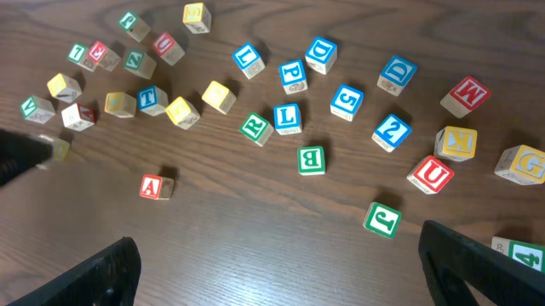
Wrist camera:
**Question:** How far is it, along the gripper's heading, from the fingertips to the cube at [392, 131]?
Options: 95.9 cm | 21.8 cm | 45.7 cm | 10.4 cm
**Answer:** 21.8 cm

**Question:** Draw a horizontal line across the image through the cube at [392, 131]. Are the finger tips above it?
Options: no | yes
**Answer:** no

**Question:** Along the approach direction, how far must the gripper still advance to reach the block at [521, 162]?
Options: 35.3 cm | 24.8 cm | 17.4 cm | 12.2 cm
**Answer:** 17.4 cm

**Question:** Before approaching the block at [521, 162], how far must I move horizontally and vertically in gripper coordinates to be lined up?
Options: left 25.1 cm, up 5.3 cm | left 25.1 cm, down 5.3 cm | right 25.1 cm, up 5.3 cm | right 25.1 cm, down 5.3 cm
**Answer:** right 25.1 cm, down 5.3 cm

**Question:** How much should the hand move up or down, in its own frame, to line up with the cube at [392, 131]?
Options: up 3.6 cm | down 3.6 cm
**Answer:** down 3.6 cm

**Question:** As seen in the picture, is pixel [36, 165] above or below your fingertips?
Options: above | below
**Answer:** above

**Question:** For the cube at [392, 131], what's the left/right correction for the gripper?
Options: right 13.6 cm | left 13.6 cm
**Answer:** right 13.6 cm

